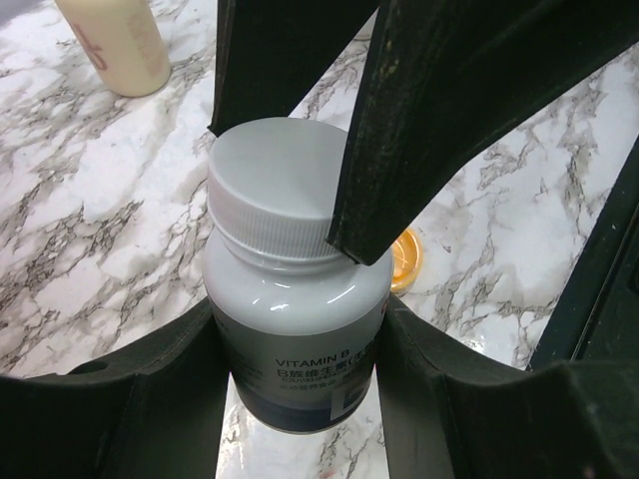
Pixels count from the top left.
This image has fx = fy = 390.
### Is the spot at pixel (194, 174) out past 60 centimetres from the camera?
Nope.

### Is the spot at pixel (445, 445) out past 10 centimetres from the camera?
Nope.

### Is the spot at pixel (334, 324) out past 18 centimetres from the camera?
Nope.

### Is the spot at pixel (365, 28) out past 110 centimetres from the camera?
Nope.

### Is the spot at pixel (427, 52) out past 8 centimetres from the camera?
Nope.

